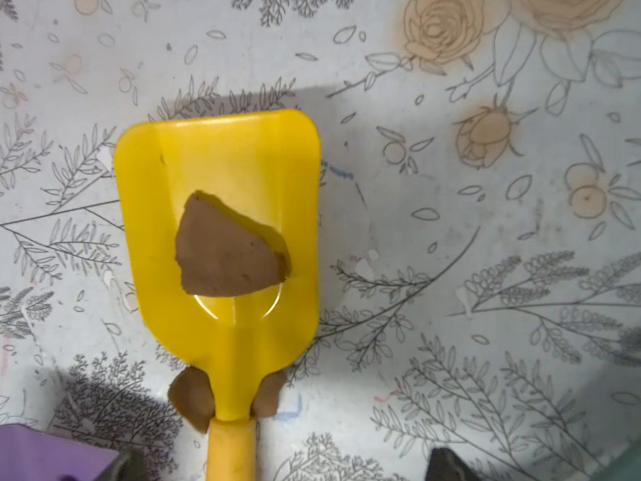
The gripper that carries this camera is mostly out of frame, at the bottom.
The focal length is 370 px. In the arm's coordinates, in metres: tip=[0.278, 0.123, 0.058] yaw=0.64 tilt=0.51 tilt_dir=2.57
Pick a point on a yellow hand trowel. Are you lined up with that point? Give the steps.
Yellow hand trowel: at (249, 159)
Going straight down, the gripper lands at: (312, 402)
Offset right in the image ≈ -0.020 m
Offset up in the image ≈ 0.082 m
Image right, in the arm's axes = (cos(yaw), sin(yaw)) = (cos(0.64), sin(0.64)) = (0.802, 0.597)
Image up, in the arm's axes = (-sin(yaw), cos(yaw)) = (-0.597, 0.802)
Move = offset right × image right + offset up × image up = -0.020 × (0.802, 0.597) + 0.082 × (-0.597, 0.802) = (-0.065, 0.054) m
Goal = tip + move = (0.278, 0.123) + (-0.065, 0.054) = (0.213, 0.177) m
Distance to move = √((-0.065)² + 0.054²) = 0.085 m
Lined up (within 0.02 m)? 0.085 ≥ 0.02, so no
